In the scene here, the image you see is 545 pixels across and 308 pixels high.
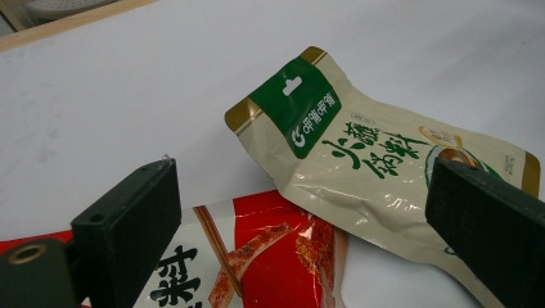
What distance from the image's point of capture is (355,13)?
12.35 inches

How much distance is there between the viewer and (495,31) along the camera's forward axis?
0.927 feet

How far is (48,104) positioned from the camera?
238mm

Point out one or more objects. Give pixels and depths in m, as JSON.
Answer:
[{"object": "green header", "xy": [300, 104], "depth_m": 0.178}, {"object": "red snack bag", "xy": [257, 263], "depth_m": 0.130}]

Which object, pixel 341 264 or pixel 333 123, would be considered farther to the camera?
pixel 333 123

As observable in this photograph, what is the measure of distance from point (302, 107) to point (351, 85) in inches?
2.74

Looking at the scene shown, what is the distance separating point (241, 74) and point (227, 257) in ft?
0.563

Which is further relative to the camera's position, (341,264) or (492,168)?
(492,168)

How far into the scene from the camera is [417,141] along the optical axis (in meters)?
0.181

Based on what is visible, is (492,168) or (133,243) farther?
(492,168)

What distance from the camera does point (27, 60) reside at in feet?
0.916

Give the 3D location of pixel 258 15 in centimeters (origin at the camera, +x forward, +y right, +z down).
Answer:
(32.0, -1.6, -16.1)

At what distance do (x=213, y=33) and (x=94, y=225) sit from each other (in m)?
0.280

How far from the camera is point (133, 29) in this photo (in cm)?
31.1

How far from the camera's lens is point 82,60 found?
276 millimetres

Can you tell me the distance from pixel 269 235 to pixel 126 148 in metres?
0.134

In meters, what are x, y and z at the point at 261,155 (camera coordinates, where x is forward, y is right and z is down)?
(0.142, -0.006, 0.001)

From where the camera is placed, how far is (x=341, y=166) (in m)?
0.165
